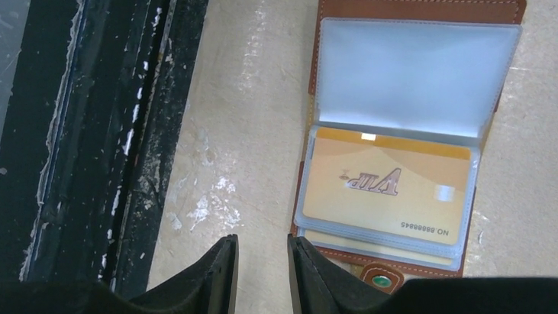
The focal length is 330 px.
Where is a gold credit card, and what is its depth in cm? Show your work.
Location: (386, 182)
Opposite edges: (309, 172), (464, 197)
Size in pixels = √((464 - 309)² + (197 - 172)²) = 157 px
Physical size ≈ 8.6 cm
Distance = focal length · physical size / size in pixels = 330 · 8.6 / 157 = 18.1 cm
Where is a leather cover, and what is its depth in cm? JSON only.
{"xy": [357, 4], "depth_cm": 17.7}
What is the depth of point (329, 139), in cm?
19.7
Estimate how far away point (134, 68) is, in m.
0.242
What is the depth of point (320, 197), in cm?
19.7
